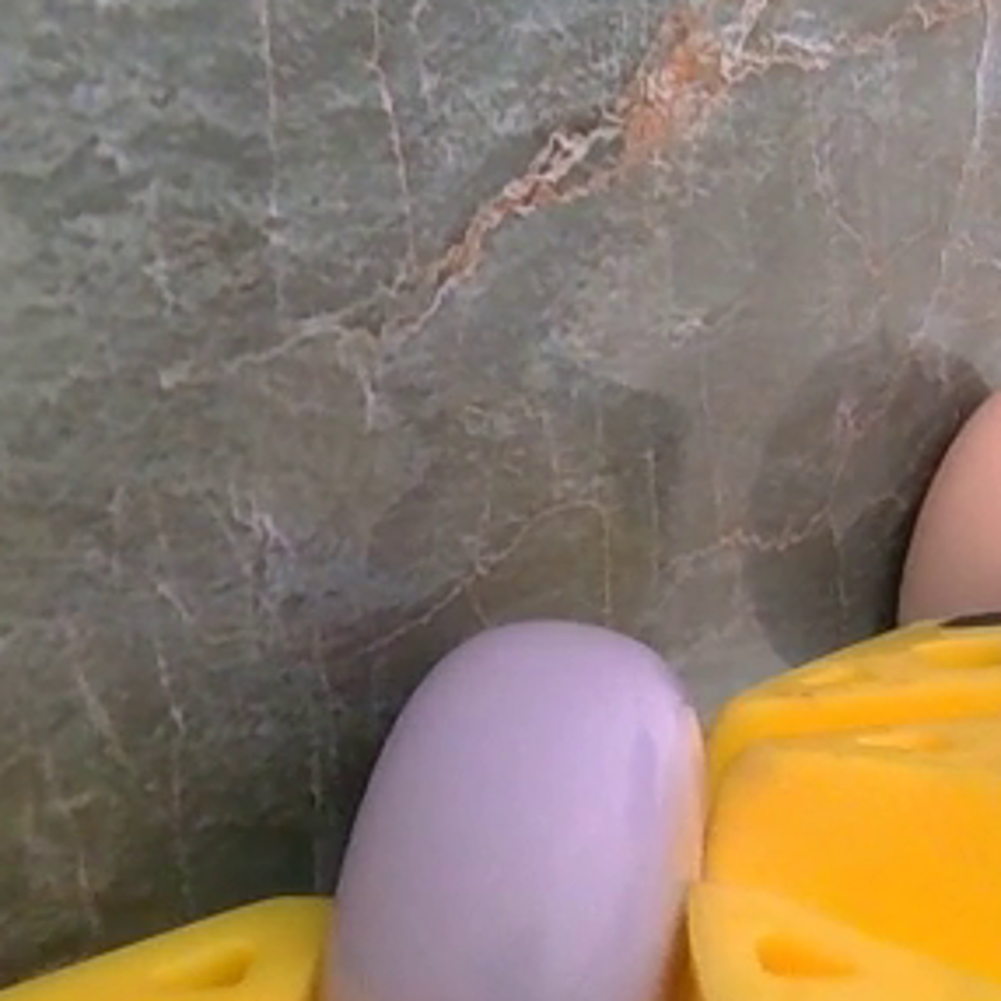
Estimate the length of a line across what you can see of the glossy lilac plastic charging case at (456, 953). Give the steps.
Real size ~ 2.0 cm
Edge pixels: (330, 938), (675, 979)
Apparent size = sqrt((675 - 330)**2 + (979 - 938)**2) = 347 px
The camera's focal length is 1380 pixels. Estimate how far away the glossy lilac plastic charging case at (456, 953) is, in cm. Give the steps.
Distance = focal length * real size / apparent size = 1380 * 2.0 / 347 = 8.0 cm
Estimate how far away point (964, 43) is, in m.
0.15
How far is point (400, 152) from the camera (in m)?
0.09
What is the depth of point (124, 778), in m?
0.09
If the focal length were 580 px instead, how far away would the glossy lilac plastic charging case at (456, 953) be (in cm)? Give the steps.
Distance = focal length * real size / apparent size = 580 * 2.0 / 347 = 3.3 cm
